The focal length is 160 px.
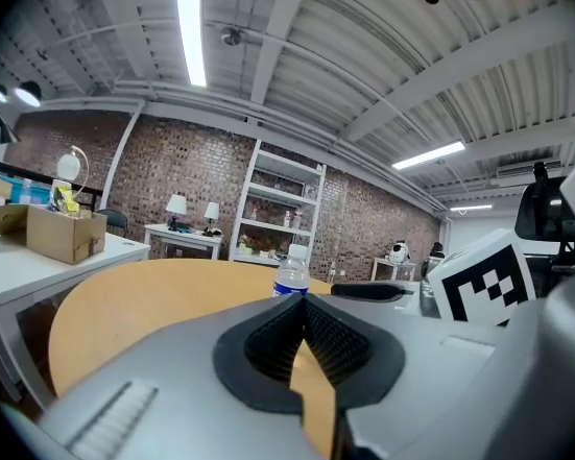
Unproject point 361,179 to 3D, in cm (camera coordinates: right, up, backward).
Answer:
(155.2, 104.4, -298.1)

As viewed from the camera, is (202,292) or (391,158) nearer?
(202,292)

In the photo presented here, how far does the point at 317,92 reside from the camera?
1708 millimetres

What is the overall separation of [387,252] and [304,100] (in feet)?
11.795

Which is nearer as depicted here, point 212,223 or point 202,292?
point 202,292

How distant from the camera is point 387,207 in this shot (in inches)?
128.30

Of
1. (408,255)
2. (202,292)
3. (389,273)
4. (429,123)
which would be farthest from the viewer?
(389,273)

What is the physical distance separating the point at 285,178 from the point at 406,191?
3.245 m

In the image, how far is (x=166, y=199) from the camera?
197.2 centimetres

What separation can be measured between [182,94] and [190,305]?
273.2 centimetres

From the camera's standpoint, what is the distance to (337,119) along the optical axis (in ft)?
7.079

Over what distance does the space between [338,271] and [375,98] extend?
2945 mm

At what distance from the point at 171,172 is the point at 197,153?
0.478m

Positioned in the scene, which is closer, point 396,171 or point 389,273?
point 396,171

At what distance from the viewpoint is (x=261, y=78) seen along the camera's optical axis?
1.320m

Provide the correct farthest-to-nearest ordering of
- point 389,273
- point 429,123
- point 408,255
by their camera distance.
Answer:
point 389,273 > point 408,255 > point 429,123

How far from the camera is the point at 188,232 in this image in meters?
1.580

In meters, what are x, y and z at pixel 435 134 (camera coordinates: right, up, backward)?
(2.366, 1.507, -1.622)

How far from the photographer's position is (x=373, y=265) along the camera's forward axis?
3.179m

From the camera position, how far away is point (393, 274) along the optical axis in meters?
2.624

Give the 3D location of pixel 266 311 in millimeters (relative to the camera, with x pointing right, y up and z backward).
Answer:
(-13, -48, -88)

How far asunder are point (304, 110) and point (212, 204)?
2.050 metres

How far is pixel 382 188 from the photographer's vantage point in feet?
10.312
